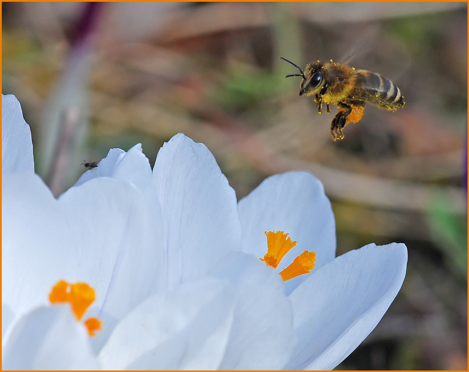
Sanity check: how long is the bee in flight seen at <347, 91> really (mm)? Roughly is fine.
Approx. 15 millimeters
